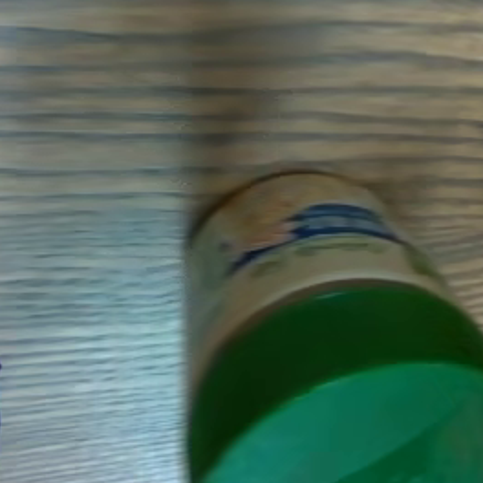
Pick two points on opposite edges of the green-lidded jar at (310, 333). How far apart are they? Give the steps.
True size ≈ 5.9 cm
Edge pixels: (187, 333), (482, 333)
Size in the image = 482 - 187 = 295 px
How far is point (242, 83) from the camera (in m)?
0.157
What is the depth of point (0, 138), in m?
0.149
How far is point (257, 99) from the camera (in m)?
0.159
